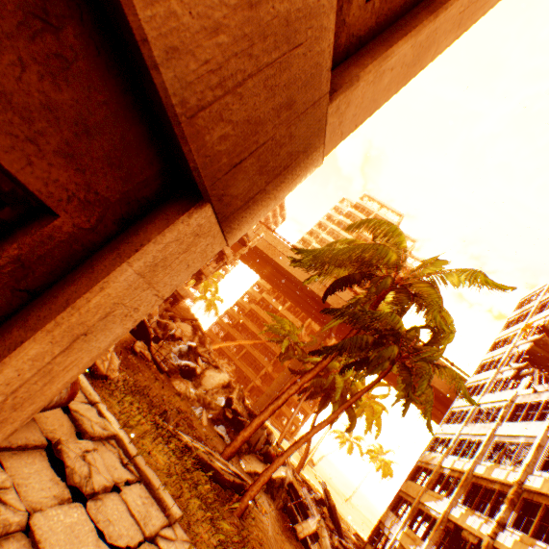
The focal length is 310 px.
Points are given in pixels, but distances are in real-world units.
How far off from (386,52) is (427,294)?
1093 centimetres

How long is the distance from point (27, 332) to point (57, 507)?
3.89 meters

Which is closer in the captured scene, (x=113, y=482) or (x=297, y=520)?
(x=113, y=482)

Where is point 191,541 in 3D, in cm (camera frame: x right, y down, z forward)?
(-140, 451, 534)

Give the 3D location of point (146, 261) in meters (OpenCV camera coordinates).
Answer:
(-0.43, -0.05, 1.04)

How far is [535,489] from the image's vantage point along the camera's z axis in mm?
14353

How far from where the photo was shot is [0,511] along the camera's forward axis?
9.47 feet

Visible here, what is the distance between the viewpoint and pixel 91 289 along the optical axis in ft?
3.16

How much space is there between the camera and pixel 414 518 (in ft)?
73.7

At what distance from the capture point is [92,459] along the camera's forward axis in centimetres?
450

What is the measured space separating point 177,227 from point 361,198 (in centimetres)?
7304

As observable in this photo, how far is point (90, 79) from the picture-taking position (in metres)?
0.71

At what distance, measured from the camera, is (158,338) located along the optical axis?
19955 mm

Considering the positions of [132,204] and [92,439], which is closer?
[132,204]

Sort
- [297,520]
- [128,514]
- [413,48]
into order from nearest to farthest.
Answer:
[413,48] < [128,514] < [297,520]

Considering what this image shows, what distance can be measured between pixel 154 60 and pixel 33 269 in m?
0.67

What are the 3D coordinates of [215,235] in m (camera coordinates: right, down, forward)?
(-0.24, -0.16, 1.25)

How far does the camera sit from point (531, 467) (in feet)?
51.1

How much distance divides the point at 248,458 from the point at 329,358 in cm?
739

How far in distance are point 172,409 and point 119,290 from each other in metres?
13.5

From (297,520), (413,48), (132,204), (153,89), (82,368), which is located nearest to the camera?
(153,89)

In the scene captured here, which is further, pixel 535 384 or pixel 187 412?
pixel 535 384

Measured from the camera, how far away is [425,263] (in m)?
13.2
